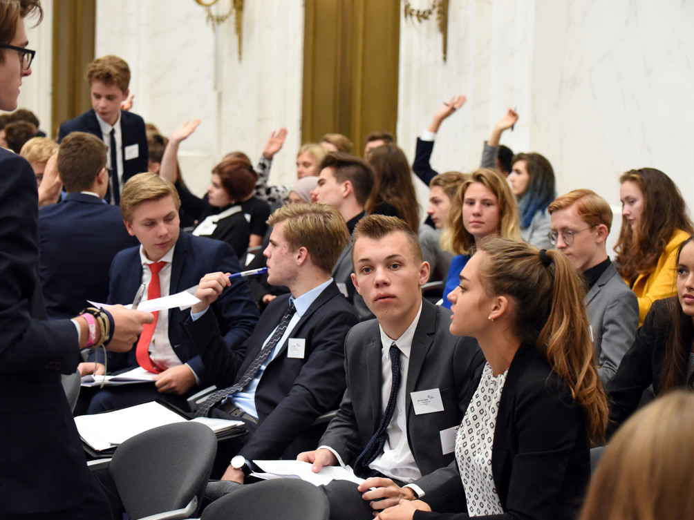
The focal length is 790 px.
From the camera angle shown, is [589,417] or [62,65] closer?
[589,417]

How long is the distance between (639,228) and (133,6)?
7.55 metres

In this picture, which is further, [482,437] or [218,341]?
[218,341]

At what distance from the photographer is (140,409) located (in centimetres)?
300

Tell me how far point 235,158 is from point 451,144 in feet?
7.68

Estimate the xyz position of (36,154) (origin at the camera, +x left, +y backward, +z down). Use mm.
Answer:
(1898, -4783, -647)

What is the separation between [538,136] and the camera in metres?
5.88

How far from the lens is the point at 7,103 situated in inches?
66.3

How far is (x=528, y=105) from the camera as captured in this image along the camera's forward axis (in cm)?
597

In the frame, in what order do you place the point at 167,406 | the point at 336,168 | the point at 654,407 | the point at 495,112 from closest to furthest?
the point at 654,407 → the point at 167,406 → the point at 336,168 → the point at 495,112

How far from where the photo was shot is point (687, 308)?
2543 mm

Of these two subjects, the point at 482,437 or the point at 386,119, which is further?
the point at 386,119

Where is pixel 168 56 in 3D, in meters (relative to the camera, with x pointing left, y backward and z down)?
(2.18, -9.59, -2.49)

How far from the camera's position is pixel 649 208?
12.3 ft

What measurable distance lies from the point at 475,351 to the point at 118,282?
1.92 metres

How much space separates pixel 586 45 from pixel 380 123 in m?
3.44

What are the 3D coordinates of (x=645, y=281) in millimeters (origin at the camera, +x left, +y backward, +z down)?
(-1401, -3767, 101)

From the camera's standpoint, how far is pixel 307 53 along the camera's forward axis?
877 cm

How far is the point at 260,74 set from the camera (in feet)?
29.8

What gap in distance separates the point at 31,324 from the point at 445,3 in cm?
642

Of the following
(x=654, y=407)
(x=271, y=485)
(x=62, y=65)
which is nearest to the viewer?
(x=654, y=407)

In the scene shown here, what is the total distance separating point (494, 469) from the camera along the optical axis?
6.66 ft

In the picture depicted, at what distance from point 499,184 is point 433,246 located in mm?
962
